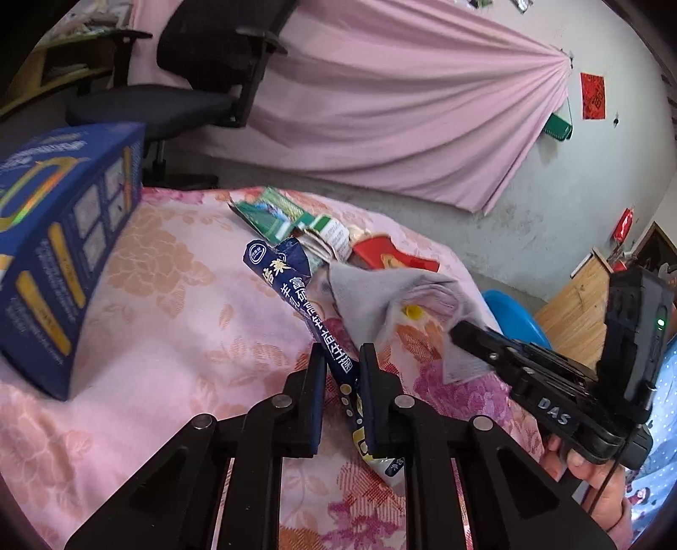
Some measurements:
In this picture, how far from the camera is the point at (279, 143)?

87.9 centimeters

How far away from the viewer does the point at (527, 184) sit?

115.7 centimeters

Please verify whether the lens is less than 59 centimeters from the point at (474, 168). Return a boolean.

False

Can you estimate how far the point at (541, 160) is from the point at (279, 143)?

142.1 centimeters

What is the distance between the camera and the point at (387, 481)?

10.9 centimeters

